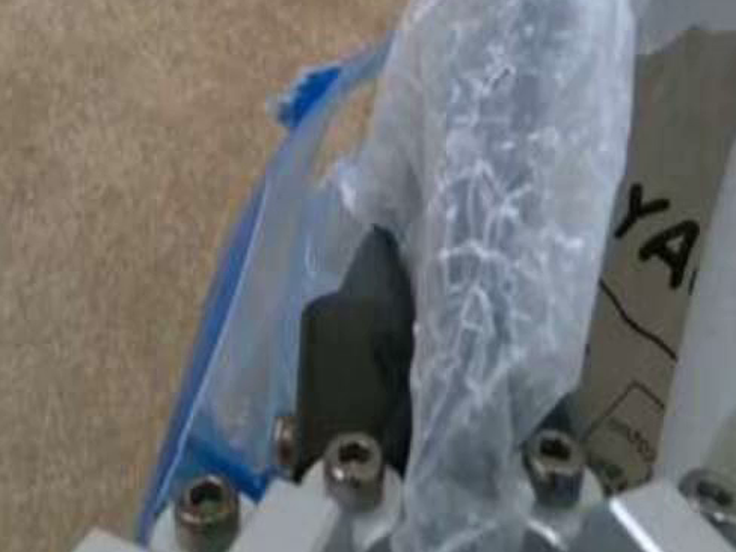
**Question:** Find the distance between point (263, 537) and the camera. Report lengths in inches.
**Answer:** about 3.3 inches

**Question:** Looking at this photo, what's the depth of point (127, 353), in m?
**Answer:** about 0.387 metres

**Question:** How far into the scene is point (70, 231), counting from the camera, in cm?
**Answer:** about 40.5 centimetres

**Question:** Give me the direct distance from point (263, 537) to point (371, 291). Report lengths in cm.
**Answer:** about 5.3 centimetres

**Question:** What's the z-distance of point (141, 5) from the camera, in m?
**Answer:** about 0.490 metres

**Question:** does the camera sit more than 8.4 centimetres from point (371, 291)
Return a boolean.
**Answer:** true

